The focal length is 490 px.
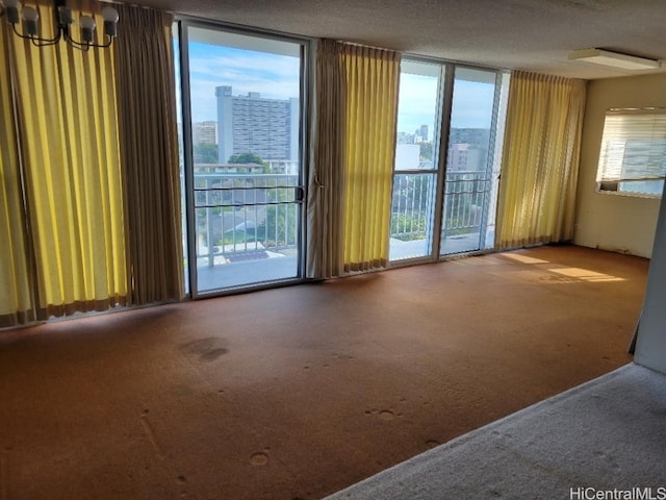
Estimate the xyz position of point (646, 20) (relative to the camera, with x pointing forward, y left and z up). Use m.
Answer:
(3.47, -2.23, 1.63)

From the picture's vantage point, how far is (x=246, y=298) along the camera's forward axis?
4.45 m

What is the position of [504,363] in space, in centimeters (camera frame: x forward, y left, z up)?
(325, -114, -75)

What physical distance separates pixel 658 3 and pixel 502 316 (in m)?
2.44

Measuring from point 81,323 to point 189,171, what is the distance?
147 cm

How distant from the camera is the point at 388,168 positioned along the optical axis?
5.25 metres

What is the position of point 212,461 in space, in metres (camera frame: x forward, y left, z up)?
(2.21, 0.54, -0.96)

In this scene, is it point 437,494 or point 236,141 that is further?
point 236,141

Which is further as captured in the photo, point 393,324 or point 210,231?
point 210,231

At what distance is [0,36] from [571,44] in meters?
4.46

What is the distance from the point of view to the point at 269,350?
3357 millimetres

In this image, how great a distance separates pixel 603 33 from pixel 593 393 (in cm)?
286

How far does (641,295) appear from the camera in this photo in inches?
188

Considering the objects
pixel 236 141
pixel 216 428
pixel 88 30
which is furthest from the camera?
pixel 236 141

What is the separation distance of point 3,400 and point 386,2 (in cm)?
331

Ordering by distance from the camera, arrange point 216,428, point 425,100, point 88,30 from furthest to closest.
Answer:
point 425,100 > point 88,30 > point 216,428

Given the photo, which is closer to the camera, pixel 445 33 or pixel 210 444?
pixel 210 444

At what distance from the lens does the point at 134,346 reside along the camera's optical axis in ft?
11.0

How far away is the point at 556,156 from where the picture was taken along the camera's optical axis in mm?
6699

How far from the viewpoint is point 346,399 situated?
109 inches

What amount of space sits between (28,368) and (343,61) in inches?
142

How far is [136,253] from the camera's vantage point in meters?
3.87

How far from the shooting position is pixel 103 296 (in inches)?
150
